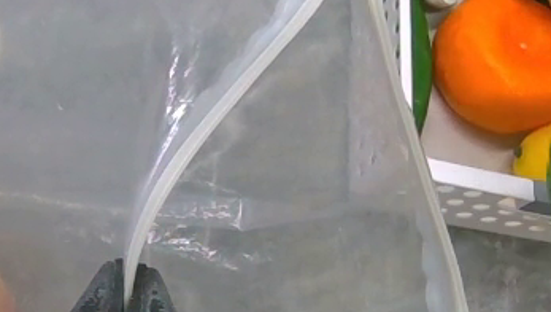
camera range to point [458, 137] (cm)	43.2
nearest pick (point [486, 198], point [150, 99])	point [150, 99]
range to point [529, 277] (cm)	41.7
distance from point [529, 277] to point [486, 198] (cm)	10.6
